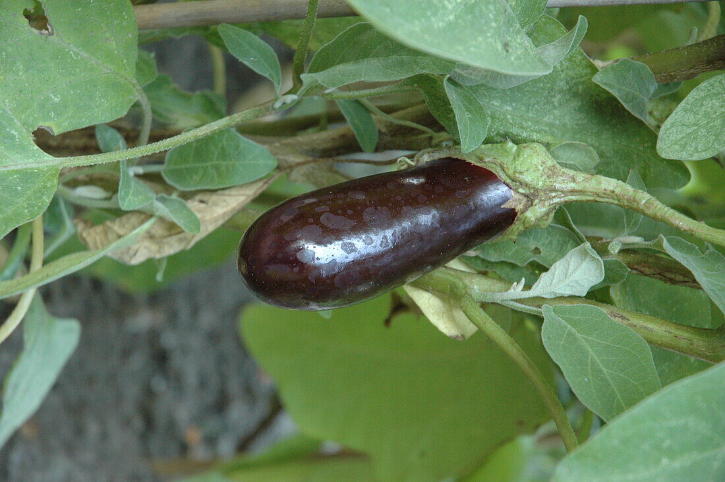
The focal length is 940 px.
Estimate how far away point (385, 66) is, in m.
0.458
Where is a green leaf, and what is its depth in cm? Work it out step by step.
Pixel: (575, 116)
Edges: (473, 86), (687, 177)
Apparent size = √((687 − 473)² + (177 − 86)²) = 233 px
Real size ≈ 12.3 cm
Depth = focal length × real size ÷ apparent size = 940 × 12.3 ÷ 233 = 49.6 cm
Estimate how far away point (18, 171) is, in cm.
45.2
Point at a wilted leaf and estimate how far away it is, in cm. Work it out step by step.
Pixel: (168, 230)
Edges: (91, 248), (273, 180)
Apparent size = √((273 − 91)² + (248 − 180)²) = 194 px
Real size ≈ 11.3 cm
Depth = focal length × real size ÷ apparent size = 940 × 11.3 ÷ 194 = 54.8 cm
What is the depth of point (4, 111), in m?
0.449
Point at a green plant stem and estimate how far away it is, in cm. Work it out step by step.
Pixel: (504, 343)
Edges: (434, 271), (577, 445)
Apparent size = √((577 − 434)² + (445 − 271)²) = 225 px
Real size ≈ 11.5 cm
Depth = focal length × real size ÷ apparent size = 940 × 11.5 ÷ 225 = 48.0 cm
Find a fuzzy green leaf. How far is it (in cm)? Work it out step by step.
Pixel: (600, 358)
Edges: (544, 306), (642, 399)
Apparent size = √((642 − 544)² + (399 − 306)²) = 135 px
Real size ≈ 6.4 cm
Depth = focal length × real size ÷ apparent size = 940 × 6.4 ÷ 135 = 44.6 cm
